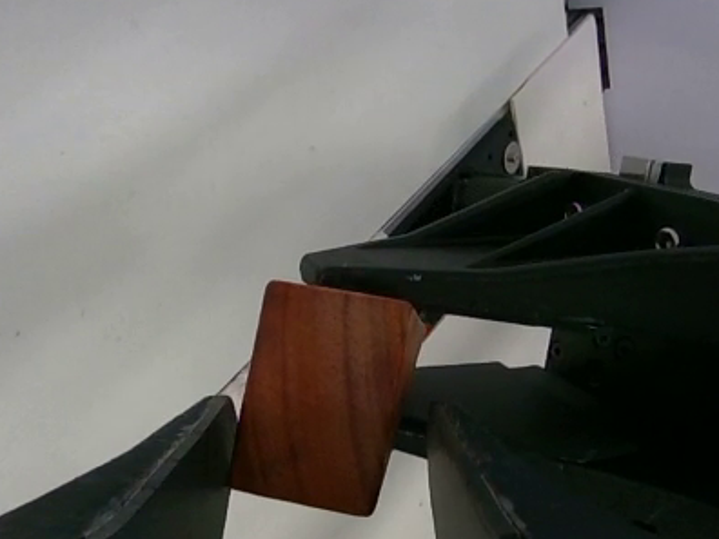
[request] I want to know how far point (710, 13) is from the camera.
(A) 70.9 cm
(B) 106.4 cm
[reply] A
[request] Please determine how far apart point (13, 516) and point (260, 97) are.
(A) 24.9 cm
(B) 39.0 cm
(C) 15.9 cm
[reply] B
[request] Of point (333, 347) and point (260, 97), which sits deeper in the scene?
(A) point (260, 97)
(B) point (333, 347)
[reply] A
